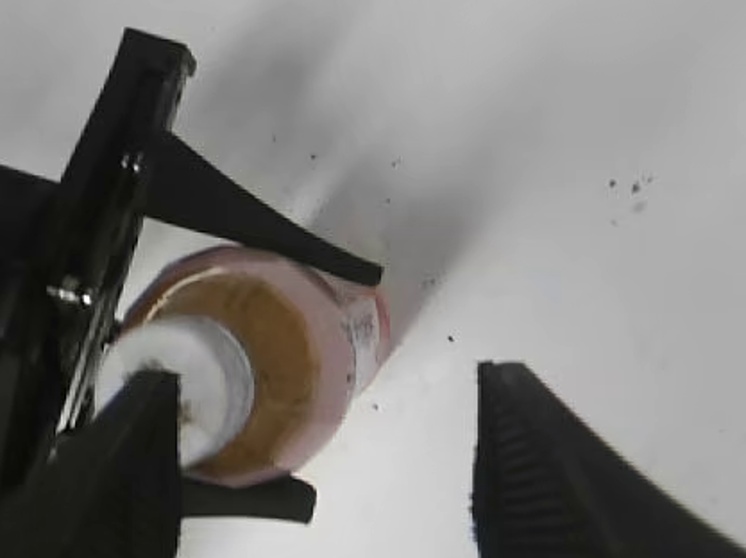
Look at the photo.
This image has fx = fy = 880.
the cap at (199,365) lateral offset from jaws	0.025 m to the left
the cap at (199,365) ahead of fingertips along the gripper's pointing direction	0.049 m
